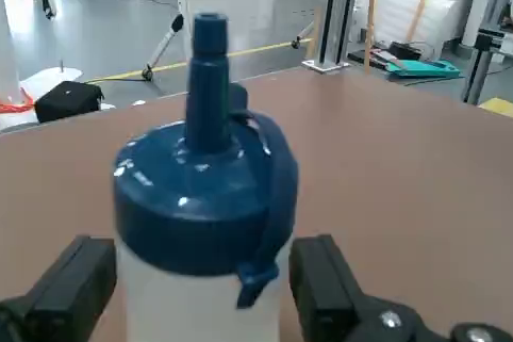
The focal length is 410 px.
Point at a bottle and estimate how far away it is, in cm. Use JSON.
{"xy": [205, 185], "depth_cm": 10.3}
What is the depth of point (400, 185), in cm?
38.6
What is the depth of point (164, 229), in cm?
9.9
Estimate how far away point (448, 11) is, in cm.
311.2
